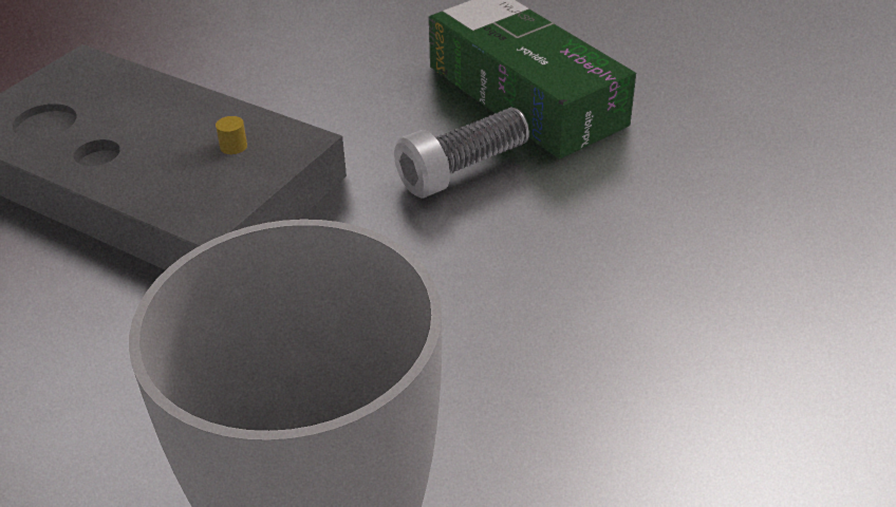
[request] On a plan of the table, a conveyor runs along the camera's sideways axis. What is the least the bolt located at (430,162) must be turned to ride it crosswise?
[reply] 57°
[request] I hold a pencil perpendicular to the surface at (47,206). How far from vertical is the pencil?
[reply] 90°
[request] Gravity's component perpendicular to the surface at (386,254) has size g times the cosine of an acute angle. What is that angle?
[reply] 89°
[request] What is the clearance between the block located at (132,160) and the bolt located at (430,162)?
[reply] 2cm
